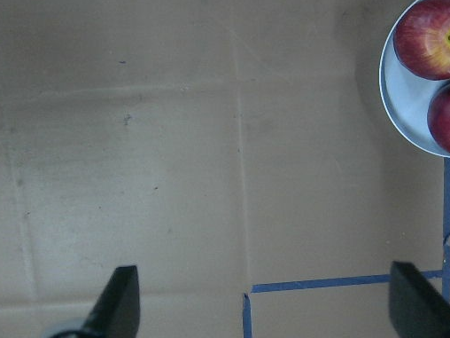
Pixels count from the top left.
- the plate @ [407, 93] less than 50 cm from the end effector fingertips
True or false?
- True.
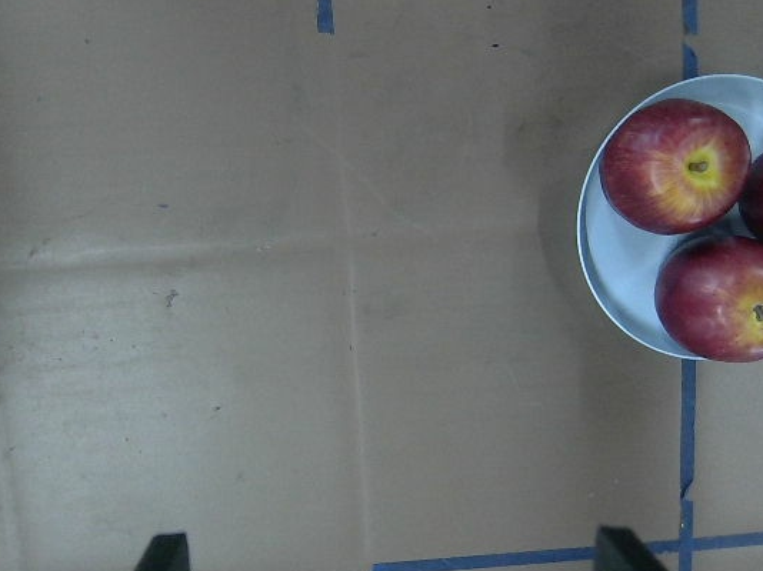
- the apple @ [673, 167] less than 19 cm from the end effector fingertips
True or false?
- False.
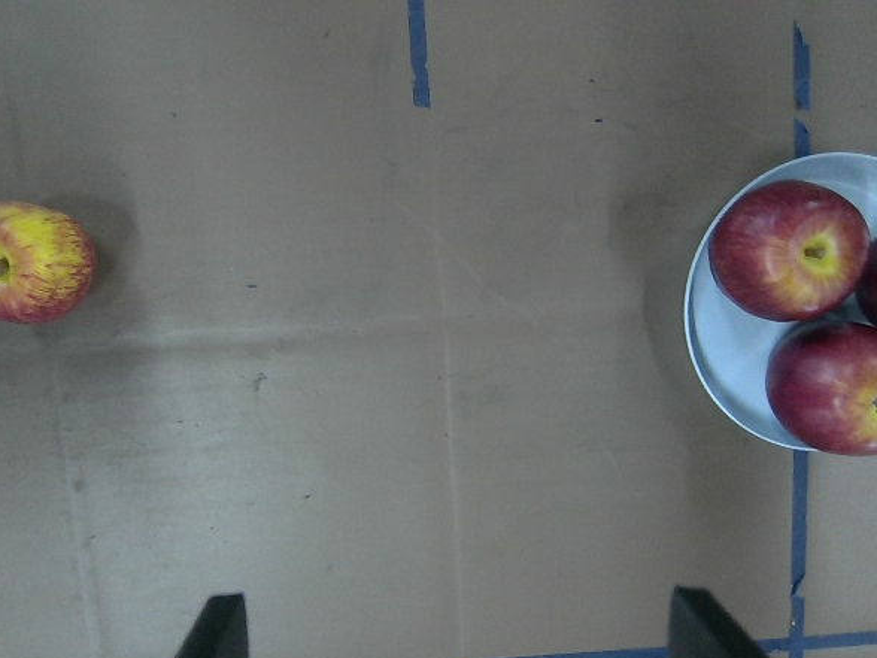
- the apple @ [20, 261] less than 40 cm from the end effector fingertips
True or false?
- True.
